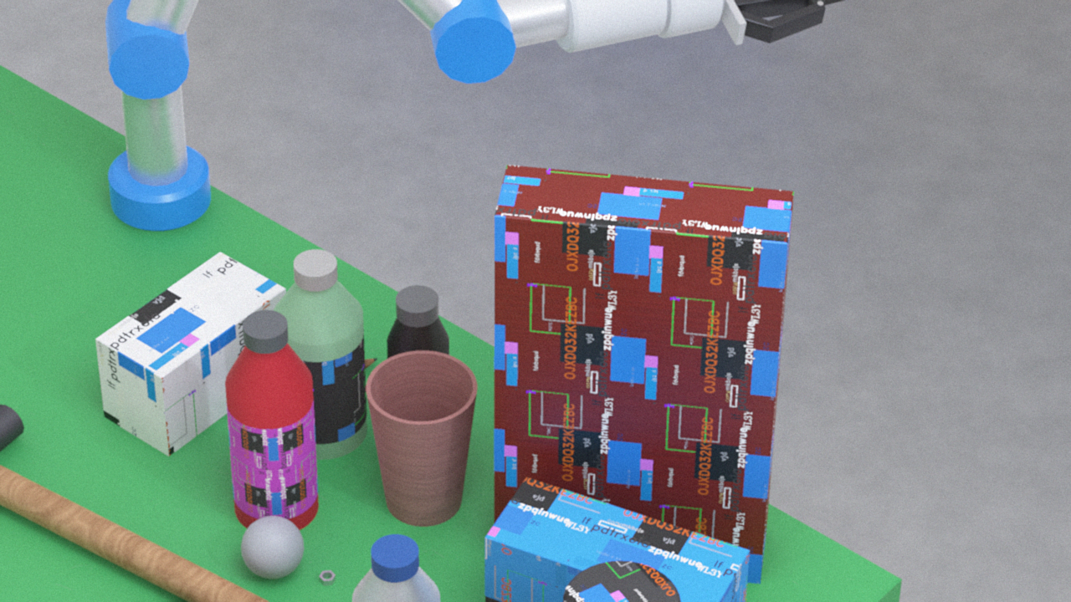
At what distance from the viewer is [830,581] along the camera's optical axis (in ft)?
6.842

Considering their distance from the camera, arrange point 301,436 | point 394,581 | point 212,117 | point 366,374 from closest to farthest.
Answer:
point 394,581 < point 301,436 < point 366,374 < point 212,117

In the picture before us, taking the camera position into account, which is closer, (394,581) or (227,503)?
(394,581)

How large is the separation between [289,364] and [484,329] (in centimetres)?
135.0

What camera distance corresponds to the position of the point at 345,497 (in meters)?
2.145

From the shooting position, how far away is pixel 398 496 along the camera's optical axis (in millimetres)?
2107

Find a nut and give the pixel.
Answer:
(327, 574)

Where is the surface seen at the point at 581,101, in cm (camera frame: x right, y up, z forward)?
(5.6, 24.3, 371.3)

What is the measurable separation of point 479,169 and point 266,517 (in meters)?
1.569

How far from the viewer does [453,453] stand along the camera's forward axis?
2078 millimetres

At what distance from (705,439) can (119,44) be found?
56.8cm

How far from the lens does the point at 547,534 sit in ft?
6.504

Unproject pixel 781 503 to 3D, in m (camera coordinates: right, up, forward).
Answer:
(0.257, -0.212, 3.176)

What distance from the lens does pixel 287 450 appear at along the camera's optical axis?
2.066m

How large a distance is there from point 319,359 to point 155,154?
30.8 cm

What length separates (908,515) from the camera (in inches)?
124.57

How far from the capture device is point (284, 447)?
2.063 metres
